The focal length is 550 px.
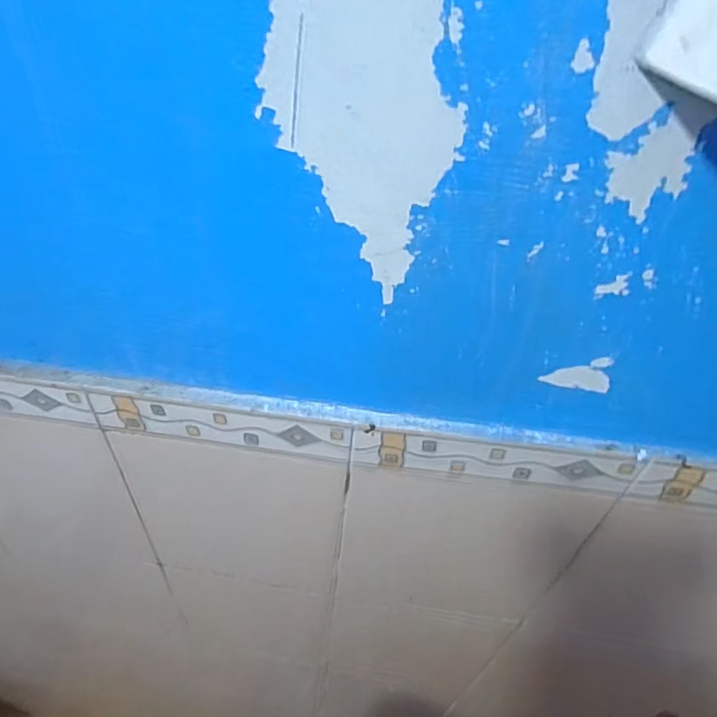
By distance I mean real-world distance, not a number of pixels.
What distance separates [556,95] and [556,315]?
4.60 inches

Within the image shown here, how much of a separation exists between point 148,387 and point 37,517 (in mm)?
1392

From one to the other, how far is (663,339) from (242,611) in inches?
62.21

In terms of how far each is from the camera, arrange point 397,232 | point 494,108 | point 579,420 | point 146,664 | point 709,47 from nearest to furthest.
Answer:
point 709,47
point 494,108
point 397,232
point 579,420
point 146,664

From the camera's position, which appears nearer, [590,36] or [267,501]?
[590,36]

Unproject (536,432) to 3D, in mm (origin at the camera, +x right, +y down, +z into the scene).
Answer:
(117, 50, 376)

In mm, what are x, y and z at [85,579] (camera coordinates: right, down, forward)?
(-793, 640, 1489)

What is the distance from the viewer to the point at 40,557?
1.471 meters

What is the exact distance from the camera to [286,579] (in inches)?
64.58

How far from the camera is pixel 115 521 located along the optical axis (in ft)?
4.968

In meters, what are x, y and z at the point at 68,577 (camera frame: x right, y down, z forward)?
(-0.837, 0.629, 1.479)

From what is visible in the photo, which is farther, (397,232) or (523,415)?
(523,415)

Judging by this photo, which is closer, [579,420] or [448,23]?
[448,23]

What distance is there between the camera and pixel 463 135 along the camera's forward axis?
24.8cm

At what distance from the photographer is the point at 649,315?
1.011ft

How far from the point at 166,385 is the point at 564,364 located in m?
0.266

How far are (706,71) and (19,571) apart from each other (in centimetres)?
178.0

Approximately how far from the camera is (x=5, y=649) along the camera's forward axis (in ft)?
4.556

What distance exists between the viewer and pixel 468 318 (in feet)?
1.055

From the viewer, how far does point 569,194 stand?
0.264 m

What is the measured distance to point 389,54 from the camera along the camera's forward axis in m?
0.228

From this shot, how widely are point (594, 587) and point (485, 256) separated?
377mm

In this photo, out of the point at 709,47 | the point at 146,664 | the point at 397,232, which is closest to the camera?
the point at 709,47
